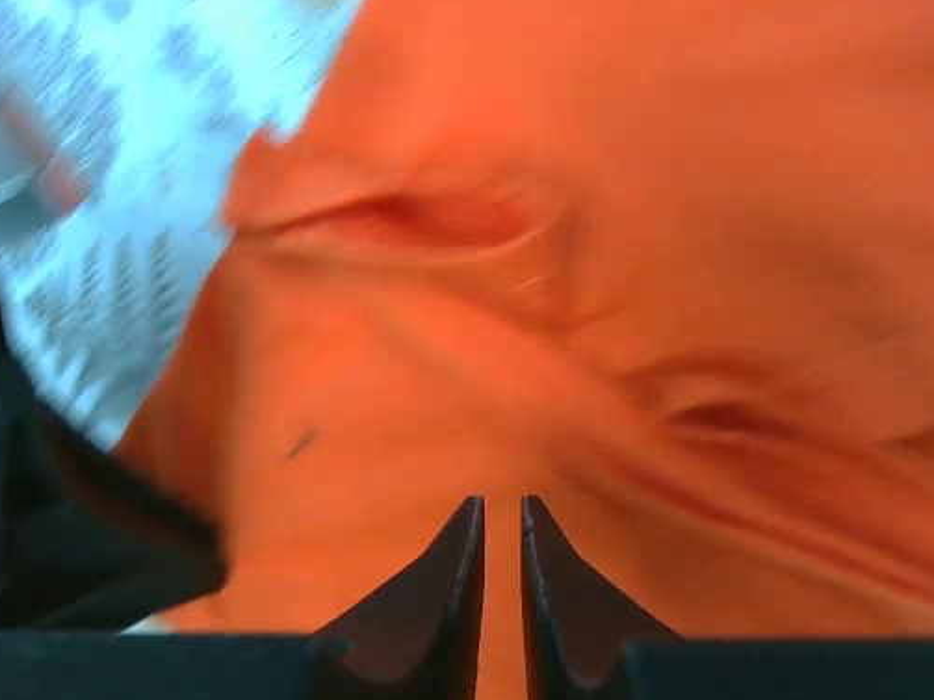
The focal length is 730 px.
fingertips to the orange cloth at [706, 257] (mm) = 84
